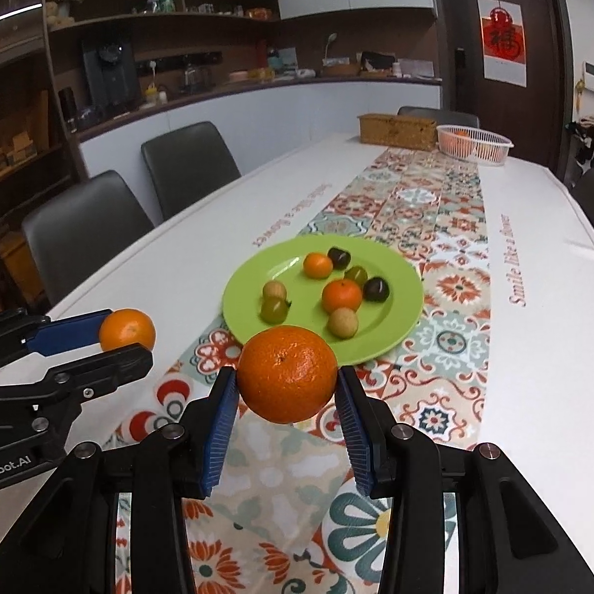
If this photo were printed and then turned round through a half circle, which side would the green plate @ (401, 327) be on, right or left?
A) right
B) left
B
Which side of the image has the green plate @ (401, 327) in it, left or right?
A) left
B) right
B
